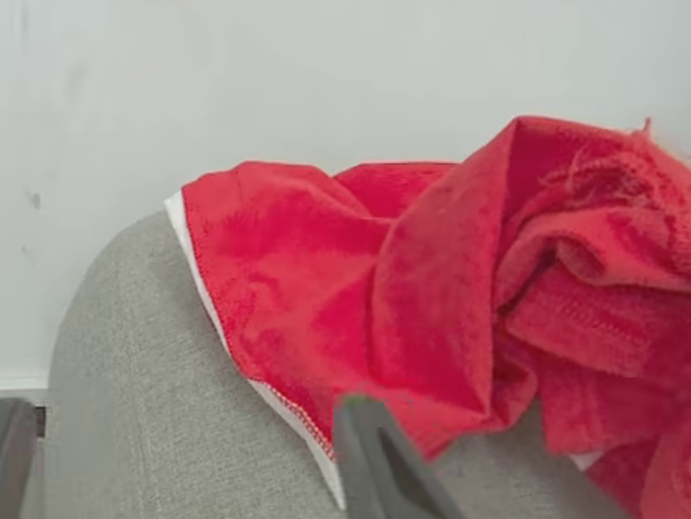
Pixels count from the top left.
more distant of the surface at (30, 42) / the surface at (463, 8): the surface at (463, 8)
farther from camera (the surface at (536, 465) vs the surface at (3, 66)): the surface at (3, 66)
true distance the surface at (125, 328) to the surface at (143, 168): 22.9 centimetres
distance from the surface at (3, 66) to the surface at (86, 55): 5.4 centimetres
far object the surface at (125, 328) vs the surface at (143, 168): the surface at (143, 168)
